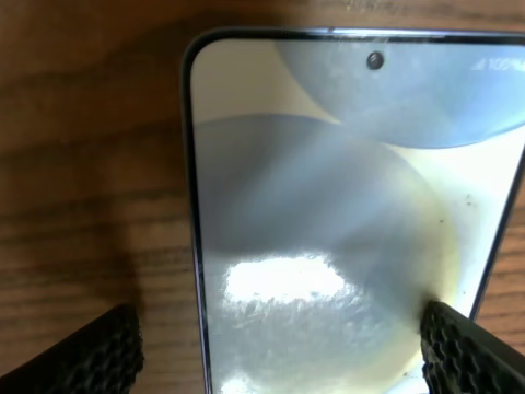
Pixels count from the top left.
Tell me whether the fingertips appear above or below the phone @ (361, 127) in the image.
below
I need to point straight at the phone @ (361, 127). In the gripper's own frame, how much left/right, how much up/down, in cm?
right by 2.2, up by 5.0
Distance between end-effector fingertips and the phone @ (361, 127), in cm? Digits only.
5.6
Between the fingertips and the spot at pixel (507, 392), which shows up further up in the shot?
the fingertips
